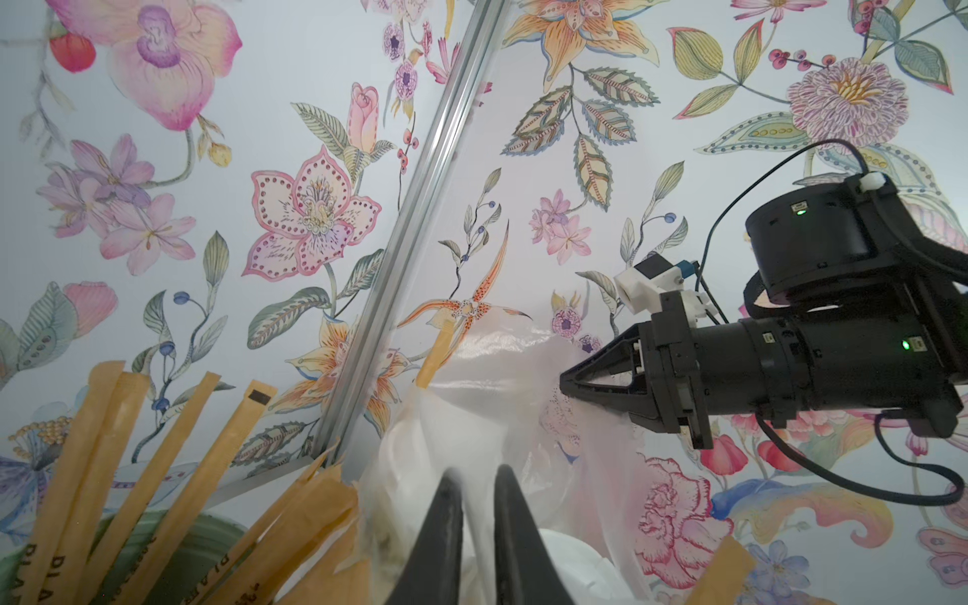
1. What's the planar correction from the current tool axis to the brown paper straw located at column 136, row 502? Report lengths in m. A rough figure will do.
Left 0.15 m; down 0.05 m.
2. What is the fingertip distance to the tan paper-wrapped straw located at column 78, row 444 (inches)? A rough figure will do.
Approximately 6 in.
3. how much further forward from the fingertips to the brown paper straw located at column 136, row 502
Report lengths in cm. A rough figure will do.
Approximately 3 cm.
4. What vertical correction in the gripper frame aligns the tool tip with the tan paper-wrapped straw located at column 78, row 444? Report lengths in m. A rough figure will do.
Down 0.02 m.
